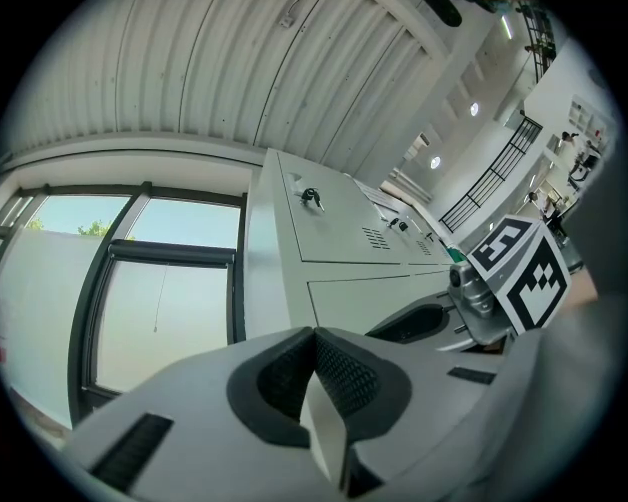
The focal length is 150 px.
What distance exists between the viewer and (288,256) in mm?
193

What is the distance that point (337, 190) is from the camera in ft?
1.371

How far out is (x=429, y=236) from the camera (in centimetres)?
53.9

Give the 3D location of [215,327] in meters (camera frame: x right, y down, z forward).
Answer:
(-0.479, 0.375, 0.613)

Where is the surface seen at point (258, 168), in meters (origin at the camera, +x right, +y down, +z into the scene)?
(-0.478, -0.714, 1.164)

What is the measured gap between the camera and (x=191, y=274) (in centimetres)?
70.0

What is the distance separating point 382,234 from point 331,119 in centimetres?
143.4

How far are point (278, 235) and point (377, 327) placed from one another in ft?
0.568

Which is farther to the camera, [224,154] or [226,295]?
[224,154]

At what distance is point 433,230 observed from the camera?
15.386 ft

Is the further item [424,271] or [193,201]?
[193,201]

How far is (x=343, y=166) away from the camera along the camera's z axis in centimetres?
160.3

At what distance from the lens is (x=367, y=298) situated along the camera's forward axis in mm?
207

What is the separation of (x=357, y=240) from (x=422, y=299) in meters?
0.166

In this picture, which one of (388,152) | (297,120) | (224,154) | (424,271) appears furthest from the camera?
(388,152)

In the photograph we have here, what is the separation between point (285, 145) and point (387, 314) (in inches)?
62.83

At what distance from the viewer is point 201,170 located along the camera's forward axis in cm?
95.9
